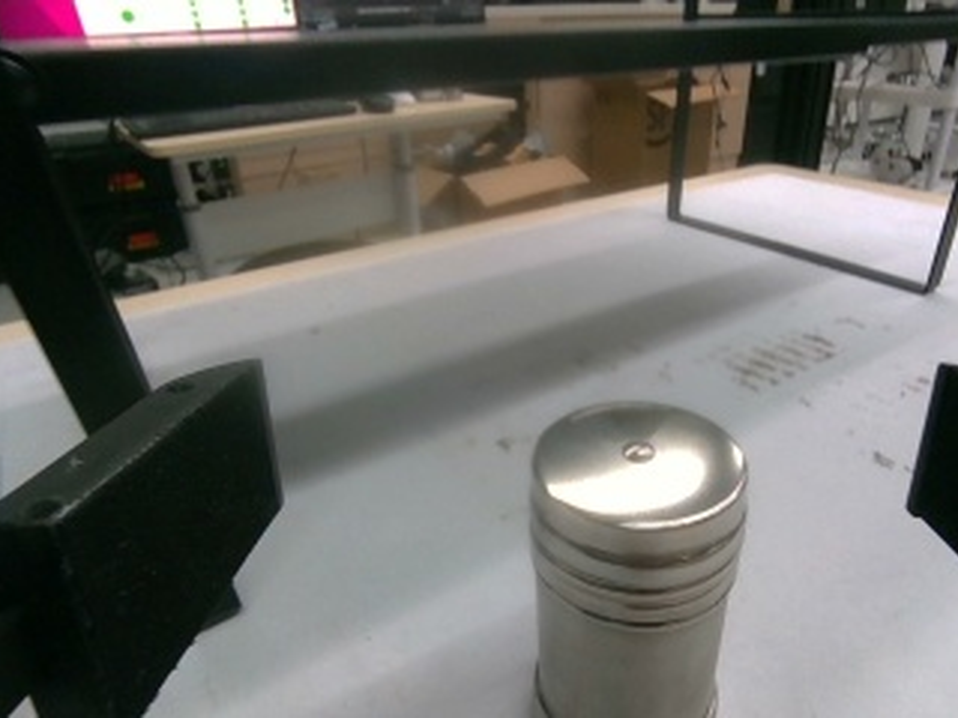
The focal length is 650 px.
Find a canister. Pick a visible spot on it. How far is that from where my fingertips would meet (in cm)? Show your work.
Where the fingertips would meet: pixel (583, 403), depth ≈ 11.4 cm
Canister: pixel (639, 468), depth ≈ 12.0 cm
Ahead = object depth - fingertip depth = 12.0 - 11.4 = 0.6 cm
Right of the fingertips ≈ 1.1 cm
Down from the fingertips ≈ 1.2 cm
Distance = √(ahead² + right² + down²) = √(0.6² + 1.1² + 1.2²) = 1.7 cm
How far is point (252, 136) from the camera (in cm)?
119.1
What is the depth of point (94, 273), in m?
0.135
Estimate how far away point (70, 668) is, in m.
0.057
